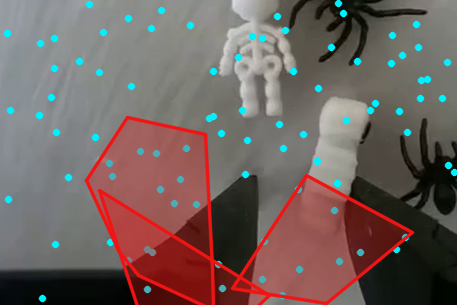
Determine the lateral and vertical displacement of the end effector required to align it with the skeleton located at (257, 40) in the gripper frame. left: 12 mm and up: 44 mm
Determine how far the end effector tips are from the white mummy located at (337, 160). about 20 mm
